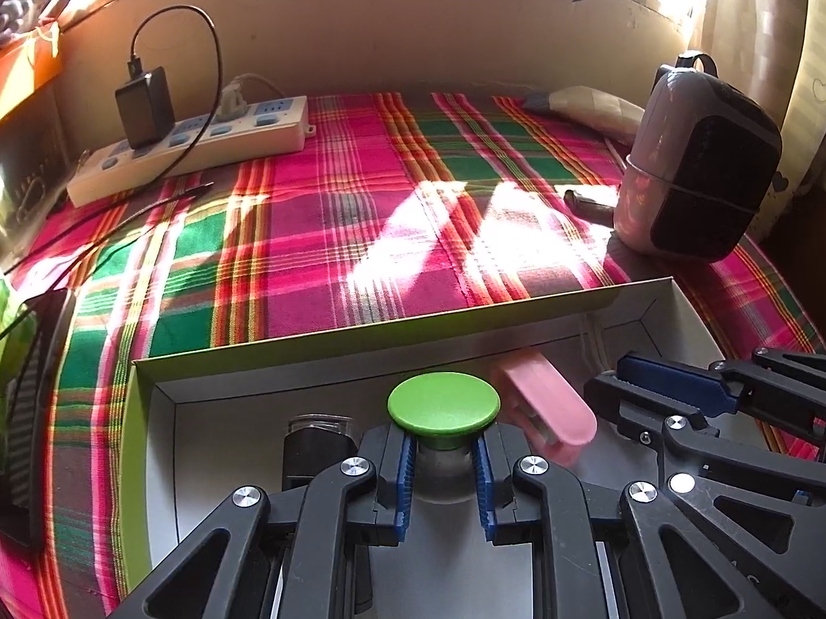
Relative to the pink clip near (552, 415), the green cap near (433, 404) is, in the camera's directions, 4.0 cm left, 0.9 cm up and 1.5 cm back.
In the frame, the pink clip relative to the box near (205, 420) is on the right.
